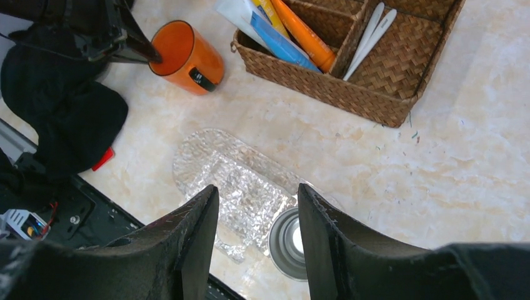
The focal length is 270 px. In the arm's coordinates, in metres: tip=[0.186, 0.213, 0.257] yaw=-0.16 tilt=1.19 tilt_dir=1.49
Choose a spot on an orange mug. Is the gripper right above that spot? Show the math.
Orange mug: pixel (190, 68)
Spot straight below the gripper: (290, 215)
Offset right in the image ≈ -0.133 m
Offset up in the image ≈ 0.203 m
Image right, in the arm's axes = (cos(yaw), sin(yaw)) = (cos(-0.16), sin(-0.16)) = (0.987, -0.159)
Image up, in the arm's axes = (-sin(yaw), cos(yaw)) = (0.159, 0.987)
Move = offset right · image right + offset up · image up = -0.133 · (0.987, -0.159) + 0.203 · (0.159, 0.987) = (-0.099, 0.222) m
New position = tip + move = (0.186, 0.213) + (-0.099, 0.222) = (0.087, 0.435) m
Distance to move = √((-0.099)² + 0.222²) = 0.243 m
Lined up (within 0.02 m)? 0.243 ≥ 0.02, so no
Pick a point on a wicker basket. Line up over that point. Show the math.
Wicker basket: pixel (380, 94)
Spot straight below the gripper: (290, 215)
Offset right in the image ≈ 0.113 m
Offset up in the image ≈ 0.138 m
Image right, in the arm's axes = (cos(yaw), sin(yaw)) = (cos(-0.16), sin(-0.16)) = (0.987, -0.159)
Image up, in the arm's axes = (-sin(yaw), cos(yaw)) = (0.159, 0.987)
Move = offset right · image right + offset up · image up = 0.113 · (0.987, -0.159) + 0.138 · (0.159, 0.987) = (0.133, 0.118) m
New position = tip + move = (0.186, 0.213) + (0.133, 0.118) = (0.319, 0.331) m
Distance to move = √(0.133² + 0.118²) = 0.178 m
Lined up before moving (within 0.02 m)? 0.178 ≥ 0.02, so no
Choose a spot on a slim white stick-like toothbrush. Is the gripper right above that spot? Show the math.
Slim white stick-like toothbrush: pixel (385, 23)
Spot straight below the gripper: (290, 215)
Offset right in the image ≈ 0.151 m
Offset up in the image ≈ 0.292 m
Image right, in the arm's axes = (cos(yaw), sin(yaw)) = (cos(-0.16), sin(-0.16)) = (0.987, -0.159)
Image up, in the arm's axes = (-sin(yaw), cos(yaw)) = (0.159, 0.987)
Move = offset right · image right + offset up · image up = 0.151 · (0.987, -0.159) + 0.292 · (0.159, 0.987) = (0.195, 0.264) m
New position = tip + move = (0.186, 0.213) + (0.195, 0.264) = (0.381, 0.477) m
Distance to move = √(0.195² + 0.264²) = 0.328 m
Lined up (within 0.02 m)? 0.328 ≥ 0.02, so no
